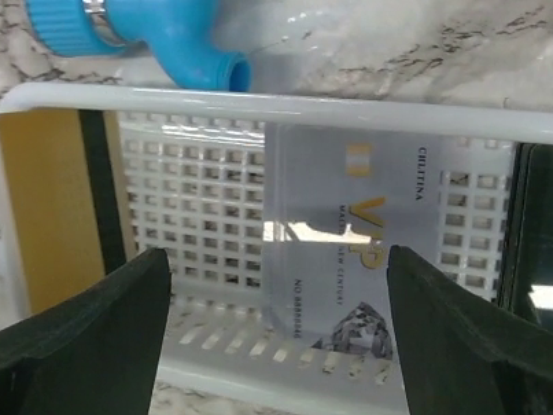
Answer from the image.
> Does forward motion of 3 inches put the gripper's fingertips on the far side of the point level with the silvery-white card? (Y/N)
Y
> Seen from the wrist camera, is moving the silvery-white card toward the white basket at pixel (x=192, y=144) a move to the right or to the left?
left
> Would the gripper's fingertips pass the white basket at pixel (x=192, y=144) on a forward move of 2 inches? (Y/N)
N
